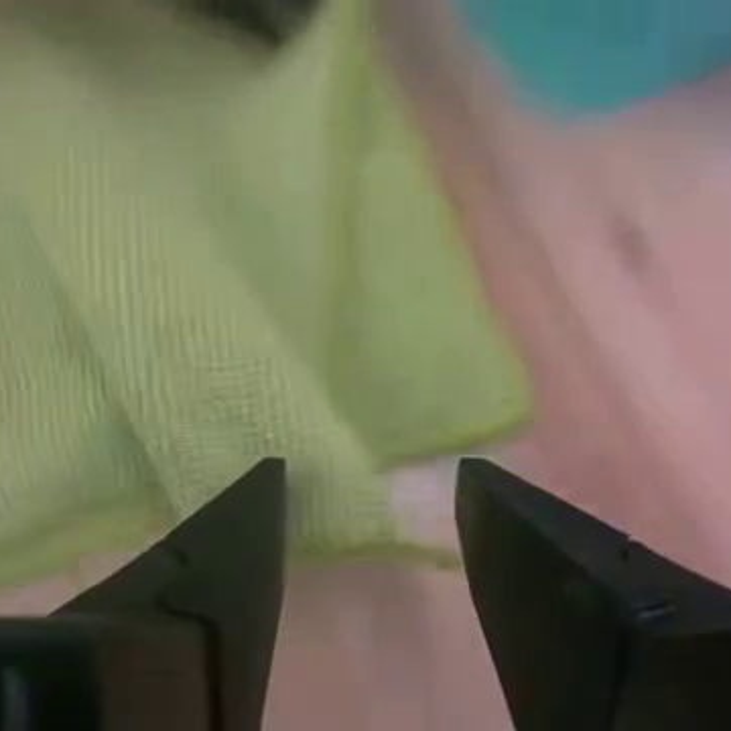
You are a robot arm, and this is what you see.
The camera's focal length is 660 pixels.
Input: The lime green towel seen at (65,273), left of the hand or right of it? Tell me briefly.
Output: My answer: left.
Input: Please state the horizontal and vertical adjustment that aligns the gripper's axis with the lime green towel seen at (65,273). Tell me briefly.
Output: The gripper should go 6.3 cm left and 2.5 cm up.
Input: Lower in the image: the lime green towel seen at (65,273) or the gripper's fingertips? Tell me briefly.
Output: In the image, the gripper's fingertips appear lower than the lime green towel seen at (65,273).
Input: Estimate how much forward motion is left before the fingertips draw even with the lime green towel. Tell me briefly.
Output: Approx. 4.5 cm.
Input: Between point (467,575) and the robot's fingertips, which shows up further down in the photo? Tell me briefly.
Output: In the photo, point (467,575) appears further down.
